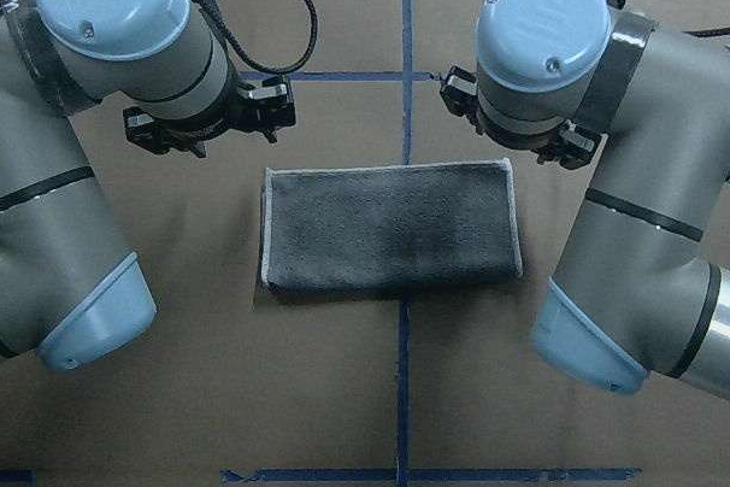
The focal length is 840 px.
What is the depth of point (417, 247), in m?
0.819
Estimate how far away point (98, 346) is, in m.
0.505
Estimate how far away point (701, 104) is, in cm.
48.7
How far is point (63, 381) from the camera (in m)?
0.784
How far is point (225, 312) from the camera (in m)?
0.807
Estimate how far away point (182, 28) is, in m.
0.516
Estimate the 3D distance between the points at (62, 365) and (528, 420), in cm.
42.3
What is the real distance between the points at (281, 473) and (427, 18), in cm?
48.8
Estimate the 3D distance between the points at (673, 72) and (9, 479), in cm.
66.6
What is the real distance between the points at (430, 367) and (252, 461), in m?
0.181
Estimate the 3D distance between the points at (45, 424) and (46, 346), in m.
0.311
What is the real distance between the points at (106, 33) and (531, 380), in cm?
50.0
